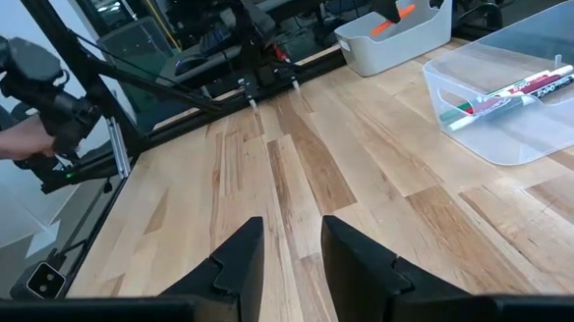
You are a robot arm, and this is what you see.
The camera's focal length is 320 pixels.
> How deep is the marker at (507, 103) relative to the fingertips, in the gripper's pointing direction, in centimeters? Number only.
28.2
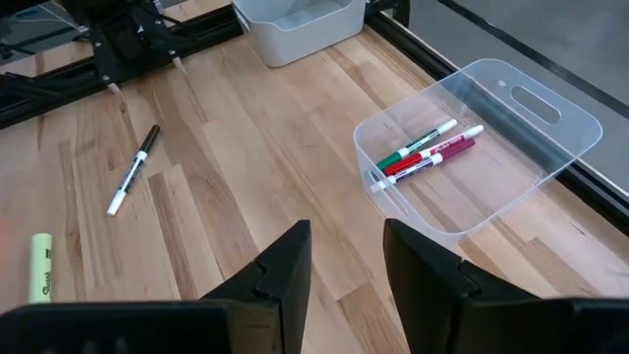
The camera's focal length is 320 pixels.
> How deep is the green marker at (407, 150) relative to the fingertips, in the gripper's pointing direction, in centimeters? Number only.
26.3
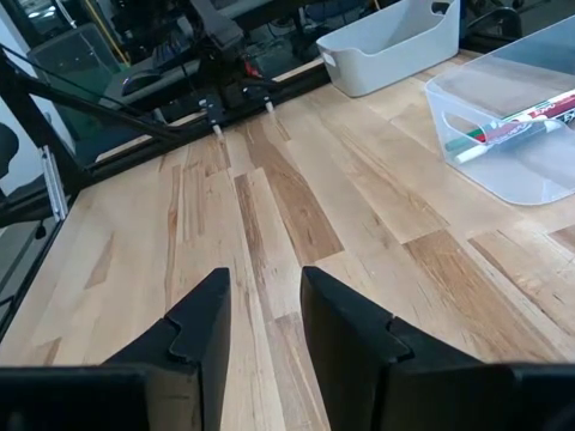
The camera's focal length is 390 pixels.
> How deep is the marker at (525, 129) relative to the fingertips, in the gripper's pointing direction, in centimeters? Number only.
28.2
